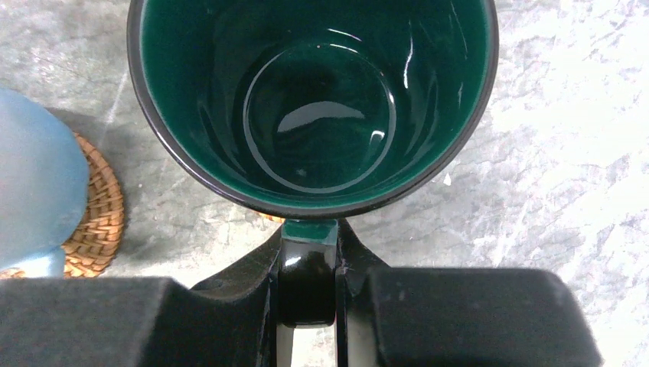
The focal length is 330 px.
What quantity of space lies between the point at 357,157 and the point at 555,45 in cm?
14.2

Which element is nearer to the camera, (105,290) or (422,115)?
(105,290)

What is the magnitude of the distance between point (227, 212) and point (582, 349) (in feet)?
0.551

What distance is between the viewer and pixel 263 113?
157 millimetres

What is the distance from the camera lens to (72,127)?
0.168 m

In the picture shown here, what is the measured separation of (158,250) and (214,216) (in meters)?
0.035

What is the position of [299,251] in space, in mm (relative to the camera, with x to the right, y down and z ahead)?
(-8, 19, 91)

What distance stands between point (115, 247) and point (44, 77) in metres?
0.093

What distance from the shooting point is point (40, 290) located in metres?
0.032

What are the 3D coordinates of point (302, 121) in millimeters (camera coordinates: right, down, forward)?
(-14, -29, 163)

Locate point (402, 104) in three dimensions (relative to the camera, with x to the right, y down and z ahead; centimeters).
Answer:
(3.2, -3.4, 14.7)

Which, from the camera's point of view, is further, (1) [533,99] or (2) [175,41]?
(1) [533,99]

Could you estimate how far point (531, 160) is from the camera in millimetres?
195

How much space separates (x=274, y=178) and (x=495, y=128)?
0.131 meters

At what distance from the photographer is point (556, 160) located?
19.7cm

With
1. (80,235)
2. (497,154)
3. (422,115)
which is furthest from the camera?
(497,154)

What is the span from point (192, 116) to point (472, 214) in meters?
0.159

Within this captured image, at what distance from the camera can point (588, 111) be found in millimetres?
198

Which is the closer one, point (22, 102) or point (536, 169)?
point (22, 102)

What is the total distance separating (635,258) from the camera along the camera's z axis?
0.206 m

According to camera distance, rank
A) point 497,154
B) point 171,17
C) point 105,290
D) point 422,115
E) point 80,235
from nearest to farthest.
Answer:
1. point 105,290
2. point 171,17
3. point 422,115
4. point 80,235
5. point 497,154

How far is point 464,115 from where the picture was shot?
3.53 inches

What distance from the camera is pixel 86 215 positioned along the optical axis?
0.165 m
